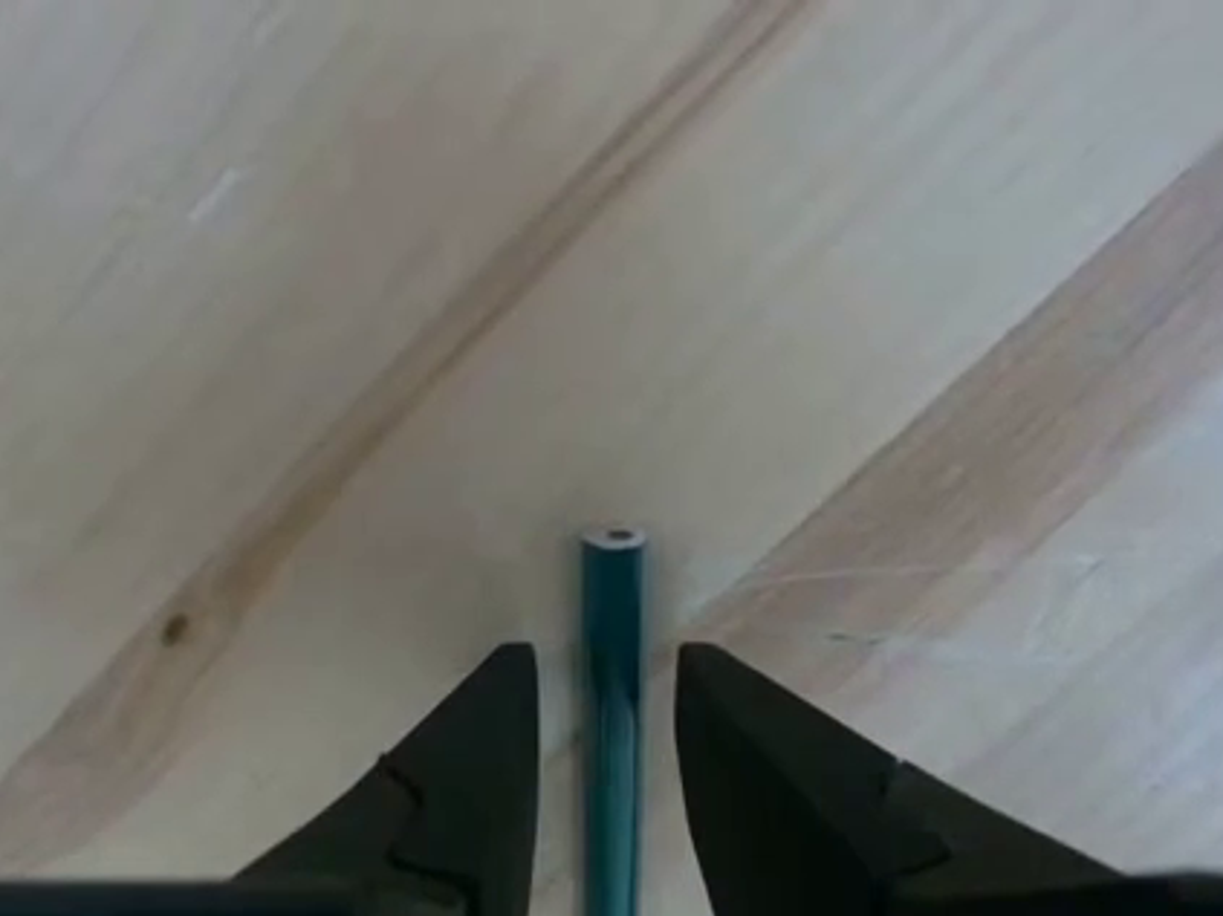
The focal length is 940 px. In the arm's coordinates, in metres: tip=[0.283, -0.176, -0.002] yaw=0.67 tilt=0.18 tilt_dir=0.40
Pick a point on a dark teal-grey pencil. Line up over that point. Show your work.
Dark teal-grey pencil: at (611, 625)
Spot straight below the gripper: (596, 653)
Gap right in the picture ≈ 0.002 m
Gap up in the picture ≈ 0.003 m
Picture right, in the arm's axes = (cos(yaw), sin(yaw)) = (cos(0.67), sin(0.67)) = (0.784, 0.621)
Picture up, in the arm's axes = (-sin(yaw), cos(yaw)) = (-0.621, 0.784)
Move = gap right * picture right + gap up * picture up = 0.002 * (0.784, 0.621) + 0.003 * (-0.621, 0.784) = (0.000, 0.004) m
Goal = tip + move = (0.283, -0.176) + (0.000, 0.004) = (0.283, -0.172) m
Length of the move = sqrt(0.000^2 + 0.004^2) = 0.004 m
Lined up already (within 0.02 m)? 0.004 < 0.02, so yes
